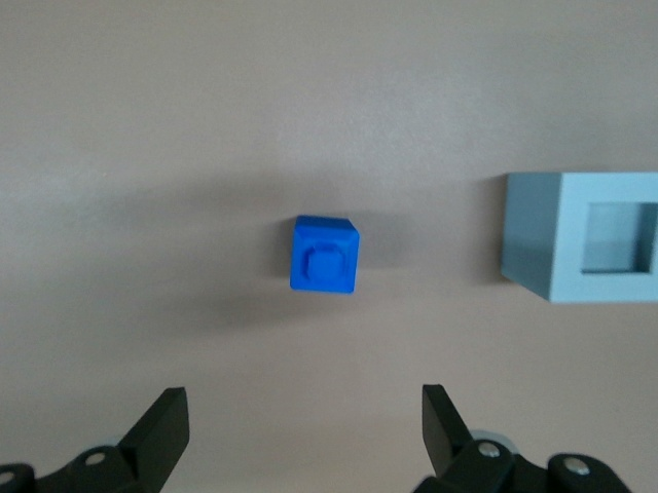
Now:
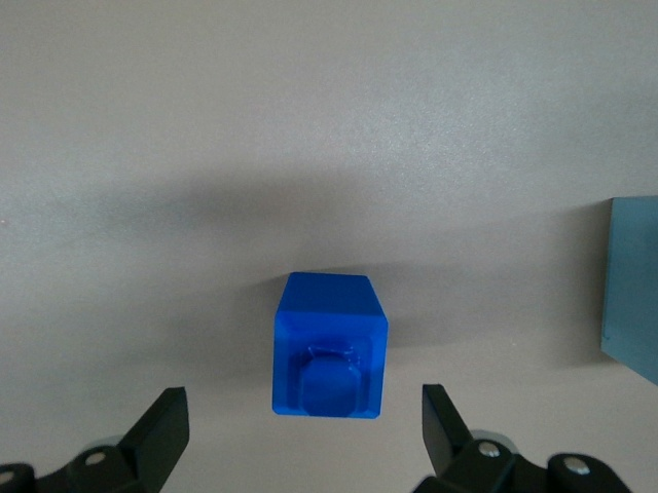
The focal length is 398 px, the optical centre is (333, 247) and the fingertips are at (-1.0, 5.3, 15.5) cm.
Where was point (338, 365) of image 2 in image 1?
[332, 254]
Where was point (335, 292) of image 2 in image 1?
[328, 222]
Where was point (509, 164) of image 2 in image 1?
[442, 148]
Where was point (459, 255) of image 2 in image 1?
[408, 207]
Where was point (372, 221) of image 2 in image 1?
[353, 183]
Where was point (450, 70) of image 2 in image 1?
[406, 85]
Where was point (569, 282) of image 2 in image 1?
[479, 227]
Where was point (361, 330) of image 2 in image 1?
[344, 237]
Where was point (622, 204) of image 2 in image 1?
[514, 177]
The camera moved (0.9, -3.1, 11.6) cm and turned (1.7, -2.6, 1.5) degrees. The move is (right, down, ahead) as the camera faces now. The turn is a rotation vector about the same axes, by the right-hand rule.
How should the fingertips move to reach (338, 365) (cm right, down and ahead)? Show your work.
In image 1: (332, 254)
Lens distortion: small
Without the rotation = (332, 254) rotated by (-1.7, 2.6, -1.5) degrees = (350, 266)
Parallax in y = 266 - 365 = -99 px
Pixels from centre = 266 - 247 = 19 px
Depth = (focal length * move down - pixels from centre * move ahead) / parallax = (398 * (-3.1) - 19 * 11.6) / (-99) = (-1233.8 - 220.4) / (-99) = -1454.2 / (-99) = 14.7 cm
Right of the camera = (x - centre x) * depth / focal length = (338 - 333) * 14.7 / 398 = 0.2 cm
Down from the camera = (y - centre y) * depth / focal length = (365 - 247) * 14.7 / 398 = 4.4 cm
Offset = (right, down, depth) - fingertips = (0.2, 4.4, 14.7) - (-1.0, 5.3, 15.5) = (1.2, -0.9, -0.8) cm
Is that point where the fingertips would close? maybe
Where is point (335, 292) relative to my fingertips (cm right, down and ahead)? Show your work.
In image 1: (328, 222)
Lens distortion: small
Without the rotation = (328, 222) rotated by (-1.7, 2.6, -1.5) degrees = (346, 234)
Parallax in y = 234 - 292 = -58 px
Pixels from centre = 234 - 247 = -13 px
Depth = (focal length * move down - pixels from centre * move ahead) / parallax = (398 * (-3.1) - (-13) * 11.6) / (-58) = (-1233.8 - (-150.8)) / (-58) = -1083 / (-58) = 18.7 cm
Right of the camera = (x - centre x) * depth / focal length = (335 - 333) * 18.7 / 398 = 0.1 cm
Down from the camera = (y - centre y) * depth / focal length = (292 - 247) * 18.7 / 398 = 2.1 cm
Offset = (right, down, depth) - fingertips = (0.1, 2.1, 18.7) - (-1.0, 5.3, 15.5) = (1.1, -3.2, 3.2) cm
Is that point where the fingertips would close? no
